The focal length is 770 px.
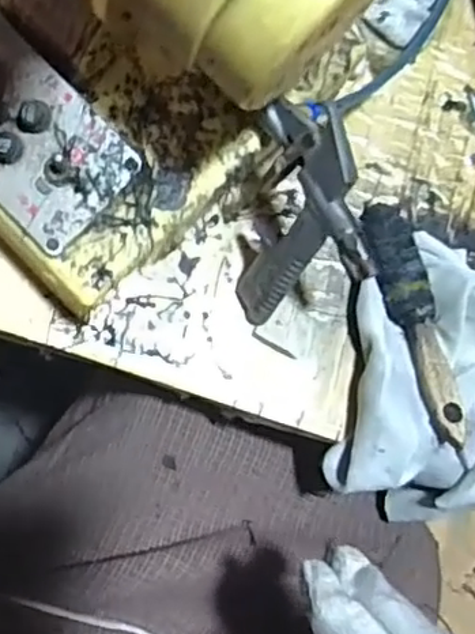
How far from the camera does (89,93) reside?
410 mm

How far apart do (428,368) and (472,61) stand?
0.681 ft

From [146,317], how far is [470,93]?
256 mm

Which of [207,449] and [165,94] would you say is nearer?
[165,94]

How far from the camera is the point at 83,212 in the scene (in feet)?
1.246

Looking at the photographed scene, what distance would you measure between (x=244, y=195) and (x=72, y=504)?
0.698 ft

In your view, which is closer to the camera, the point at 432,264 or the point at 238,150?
the point at 238,150

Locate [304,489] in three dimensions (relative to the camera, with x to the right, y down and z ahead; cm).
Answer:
(4.4, 11.4, 51.3)

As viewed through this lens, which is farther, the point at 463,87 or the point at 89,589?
the point at 463,87

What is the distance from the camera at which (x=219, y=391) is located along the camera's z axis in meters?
0.453

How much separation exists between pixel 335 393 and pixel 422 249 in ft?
0.329

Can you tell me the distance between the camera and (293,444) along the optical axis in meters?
0.518

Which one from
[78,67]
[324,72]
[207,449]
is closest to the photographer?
[78,67]

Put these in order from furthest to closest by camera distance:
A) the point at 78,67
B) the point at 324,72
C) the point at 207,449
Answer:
the point at 207,449 > the point at 324,72 > the point at 78,67

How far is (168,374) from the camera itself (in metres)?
0.450

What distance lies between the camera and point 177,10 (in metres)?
0.301

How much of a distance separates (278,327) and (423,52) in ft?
0.673

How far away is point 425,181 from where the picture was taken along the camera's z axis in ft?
1.661

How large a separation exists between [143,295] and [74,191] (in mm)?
92

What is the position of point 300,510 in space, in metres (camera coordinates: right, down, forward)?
(0.041, 0.129, 0.511)

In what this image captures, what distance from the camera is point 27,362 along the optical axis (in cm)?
86.9

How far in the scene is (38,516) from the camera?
0.440 meters

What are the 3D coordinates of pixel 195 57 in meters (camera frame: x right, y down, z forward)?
(-0.018, -0.104, 0.318)
